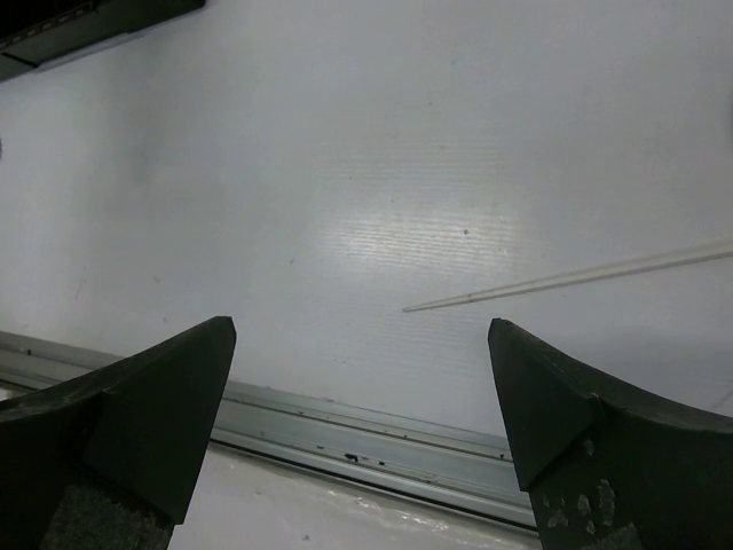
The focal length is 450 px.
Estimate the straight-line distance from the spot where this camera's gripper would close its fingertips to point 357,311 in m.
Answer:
0.20

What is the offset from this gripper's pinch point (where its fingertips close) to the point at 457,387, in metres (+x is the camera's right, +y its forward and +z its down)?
(0.062, 0.161, 0.061)

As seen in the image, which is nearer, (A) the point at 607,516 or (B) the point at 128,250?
(A) the point at 607,516

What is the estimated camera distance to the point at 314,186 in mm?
362

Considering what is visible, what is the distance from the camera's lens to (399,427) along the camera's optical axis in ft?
1.10

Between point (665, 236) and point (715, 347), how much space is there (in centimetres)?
6.7

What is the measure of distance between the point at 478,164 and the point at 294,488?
0.29 metres

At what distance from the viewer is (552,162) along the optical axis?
285 millimetres

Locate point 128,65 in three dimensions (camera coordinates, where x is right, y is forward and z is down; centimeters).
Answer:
(-25.9, 46.4, -21.5)

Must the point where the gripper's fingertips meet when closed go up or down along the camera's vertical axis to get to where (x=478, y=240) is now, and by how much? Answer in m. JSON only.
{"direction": "up", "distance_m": 0.041}

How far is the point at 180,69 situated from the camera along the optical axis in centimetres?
43.0

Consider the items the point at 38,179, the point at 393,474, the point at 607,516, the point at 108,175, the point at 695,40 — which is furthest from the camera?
the point at 38,179

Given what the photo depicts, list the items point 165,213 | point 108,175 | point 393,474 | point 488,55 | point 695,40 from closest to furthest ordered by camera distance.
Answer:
point 695,40 < point 488,55 < point 393,474 < point 165,213 < point 108,175

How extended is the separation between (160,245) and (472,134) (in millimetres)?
315

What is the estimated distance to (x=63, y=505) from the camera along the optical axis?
7.1 cm

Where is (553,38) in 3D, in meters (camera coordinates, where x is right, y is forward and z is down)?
(0.113, 0.285, -0.149)

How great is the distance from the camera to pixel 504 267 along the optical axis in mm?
297

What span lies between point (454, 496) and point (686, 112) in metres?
0.29

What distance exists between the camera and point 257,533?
0.37 m

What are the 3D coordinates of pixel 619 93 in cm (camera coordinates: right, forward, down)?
(14.6, 26.8, -10.8)

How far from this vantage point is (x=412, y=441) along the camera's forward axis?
331 mm

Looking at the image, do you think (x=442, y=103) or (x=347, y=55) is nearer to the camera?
(x=442, y=103)

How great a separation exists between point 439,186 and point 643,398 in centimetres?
24.9

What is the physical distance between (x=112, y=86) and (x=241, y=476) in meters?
0.42

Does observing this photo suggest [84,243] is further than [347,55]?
Yes

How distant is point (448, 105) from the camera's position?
315 millimetres

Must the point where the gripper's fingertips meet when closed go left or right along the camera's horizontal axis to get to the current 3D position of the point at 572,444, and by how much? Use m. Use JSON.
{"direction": "right", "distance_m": 0.044}
